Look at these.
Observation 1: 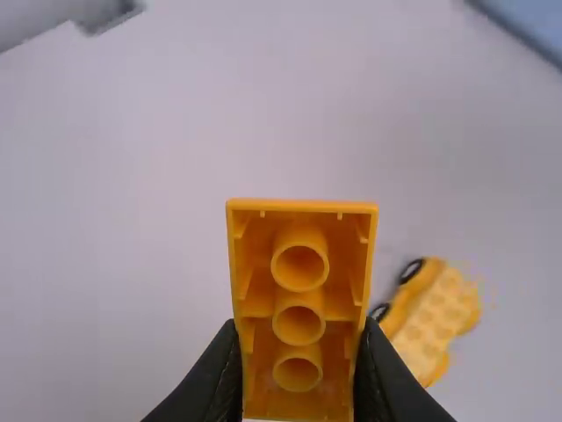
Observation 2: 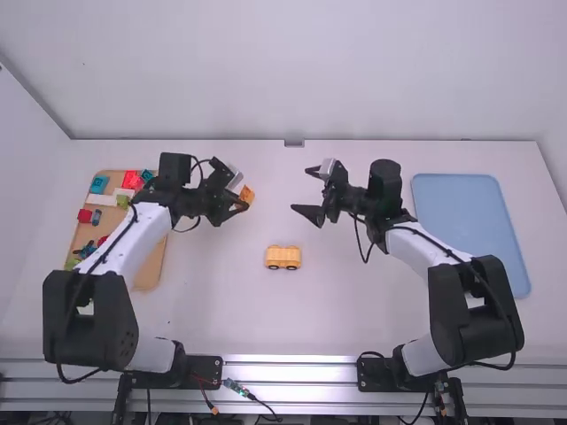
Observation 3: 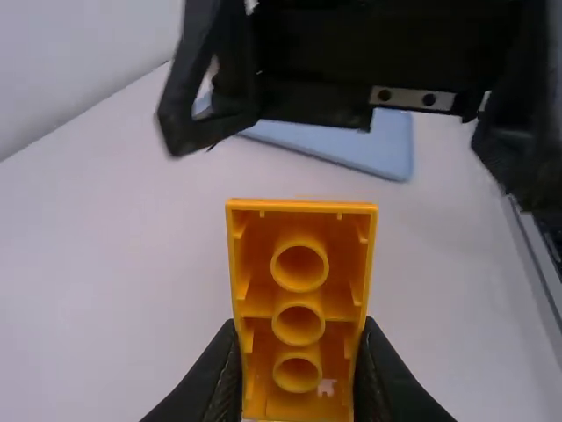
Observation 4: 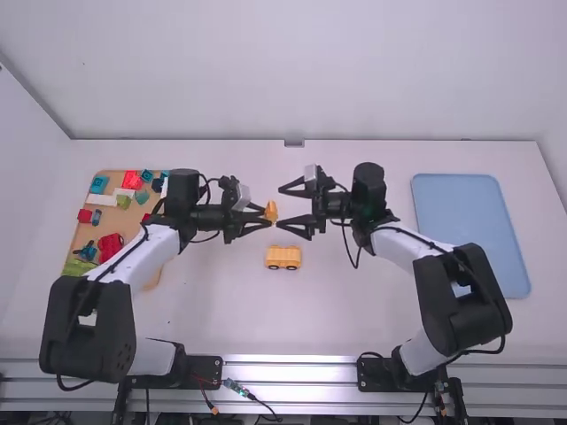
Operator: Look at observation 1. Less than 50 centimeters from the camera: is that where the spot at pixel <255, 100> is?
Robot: Yes.
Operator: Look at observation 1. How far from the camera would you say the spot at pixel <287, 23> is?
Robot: ~37.4 centimeters.
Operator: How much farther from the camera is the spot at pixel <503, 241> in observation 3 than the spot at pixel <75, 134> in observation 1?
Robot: 18.8 centimeters.
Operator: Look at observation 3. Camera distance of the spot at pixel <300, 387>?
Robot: ~9.1 centimeters.
